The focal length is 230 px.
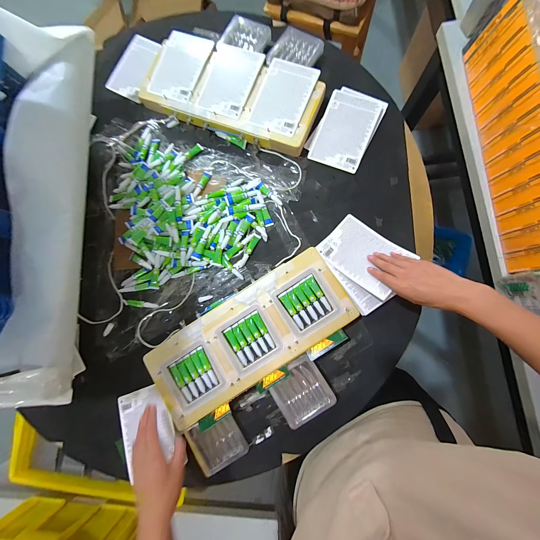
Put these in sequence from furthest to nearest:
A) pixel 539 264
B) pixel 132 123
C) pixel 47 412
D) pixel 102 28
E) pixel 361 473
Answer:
pixel 102 28
pixel 132 123
pixel 47 412
pixel 539 264
pixel 361 473

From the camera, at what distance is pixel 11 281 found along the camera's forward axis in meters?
0.378

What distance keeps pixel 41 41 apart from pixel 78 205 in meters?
0.282

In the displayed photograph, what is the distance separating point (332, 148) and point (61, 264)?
581 millimetres

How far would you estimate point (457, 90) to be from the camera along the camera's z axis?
1.717 feet

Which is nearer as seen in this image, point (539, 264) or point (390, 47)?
point (539, 264)

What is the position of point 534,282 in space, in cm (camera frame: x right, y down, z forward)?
(45.2, 2.2, 39.0)

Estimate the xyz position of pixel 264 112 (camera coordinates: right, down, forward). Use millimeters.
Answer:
(-14, -358, 516)

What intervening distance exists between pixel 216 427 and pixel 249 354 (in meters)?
0.169

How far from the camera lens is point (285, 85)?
0.514 metres

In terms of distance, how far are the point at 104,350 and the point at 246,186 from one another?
502 millimetres

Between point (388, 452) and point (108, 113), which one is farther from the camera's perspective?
point (108, 113)

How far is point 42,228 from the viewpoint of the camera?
37.9 cm

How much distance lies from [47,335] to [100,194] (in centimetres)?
37.0

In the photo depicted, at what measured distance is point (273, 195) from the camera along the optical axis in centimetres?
52.2

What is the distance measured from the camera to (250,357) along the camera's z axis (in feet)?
1.513

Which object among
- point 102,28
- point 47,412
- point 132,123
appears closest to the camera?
point 47,412

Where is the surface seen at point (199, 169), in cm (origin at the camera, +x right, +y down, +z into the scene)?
(-17.1, -24.4, 55.3)

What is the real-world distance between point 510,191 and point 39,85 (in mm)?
881

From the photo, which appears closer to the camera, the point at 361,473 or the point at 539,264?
the point at 361,473

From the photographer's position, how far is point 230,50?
0.544 meters

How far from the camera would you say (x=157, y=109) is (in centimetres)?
58.0

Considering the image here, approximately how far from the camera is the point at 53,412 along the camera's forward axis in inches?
20.03
